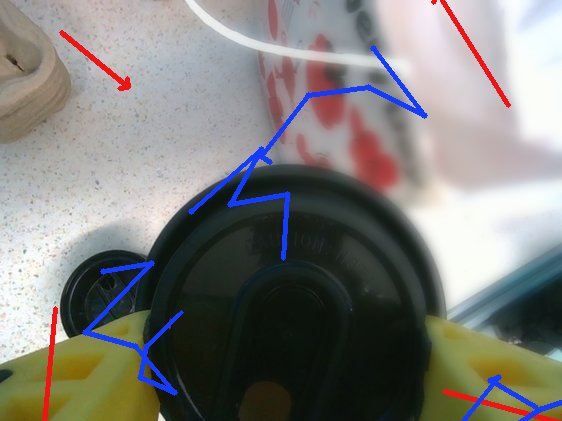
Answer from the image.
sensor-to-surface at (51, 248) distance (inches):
13.4
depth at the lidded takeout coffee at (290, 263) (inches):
3.3
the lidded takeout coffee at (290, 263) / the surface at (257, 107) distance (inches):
13.9
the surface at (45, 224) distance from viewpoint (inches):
13.5
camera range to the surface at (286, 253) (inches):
3.3
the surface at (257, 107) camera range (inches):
16.0
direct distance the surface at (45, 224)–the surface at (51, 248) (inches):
1.0
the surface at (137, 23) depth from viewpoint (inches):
15.5
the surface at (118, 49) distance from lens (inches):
15.2
